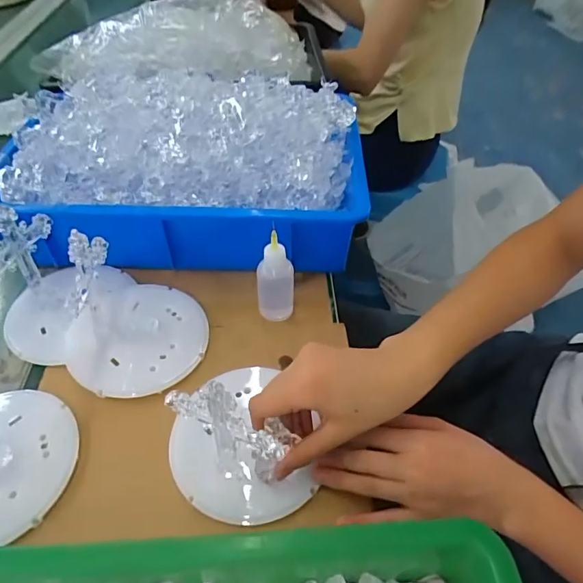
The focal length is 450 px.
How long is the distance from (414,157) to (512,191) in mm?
555

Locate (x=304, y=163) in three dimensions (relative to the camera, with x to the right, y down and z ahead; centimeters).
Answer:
(1.3, -13.2, 46.4)

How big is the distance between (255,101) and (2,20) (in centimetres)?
156.4

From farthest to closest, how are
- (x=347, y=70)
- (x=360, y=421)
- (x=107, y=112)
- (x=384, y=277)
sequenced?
1. (x=384, y=277)
2. (x=347, y=70)
3. (x=107, y=112)
4. (x=360, y=421)

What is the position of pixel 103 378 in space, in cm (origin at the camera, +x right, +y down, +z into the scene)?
(-16.7, 7.8, 40.2)

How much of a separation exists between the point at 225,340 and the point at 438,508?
23.6 centimetres

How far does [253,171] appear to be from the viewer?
1.600ft

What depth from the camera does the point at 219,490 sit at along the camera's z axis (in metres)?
0.34

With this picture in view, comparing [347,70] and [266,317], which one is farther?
[347,70]

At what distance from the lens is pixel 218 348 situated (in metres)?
0.44

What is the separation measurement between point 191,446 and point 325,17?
1.74 m

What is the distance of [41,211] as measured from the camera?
44.5 centimetres

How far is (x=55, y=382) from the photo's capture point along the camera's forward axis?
410 millimetres

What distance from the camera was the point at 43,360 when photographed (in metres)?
0.43

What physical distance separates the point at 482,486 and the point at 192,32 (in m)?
0.65

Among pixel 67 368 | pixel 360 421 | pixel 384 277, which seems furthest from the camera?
pixel 384 277

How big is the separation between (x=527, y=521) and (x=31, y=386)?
0.42 m

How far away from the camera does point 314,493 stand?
0.34 m

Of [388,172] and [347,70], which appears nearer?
[347,70]

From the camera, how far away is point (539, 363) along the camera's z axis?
1.666ft

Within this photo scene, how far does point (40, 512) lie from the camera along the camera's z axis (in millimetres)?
335

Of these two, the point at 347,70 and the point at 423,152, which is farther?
the point at 423,152

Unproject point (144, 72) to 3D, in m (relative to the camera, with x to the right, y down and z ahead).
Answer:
(-0.206, -0.308, 0.634)
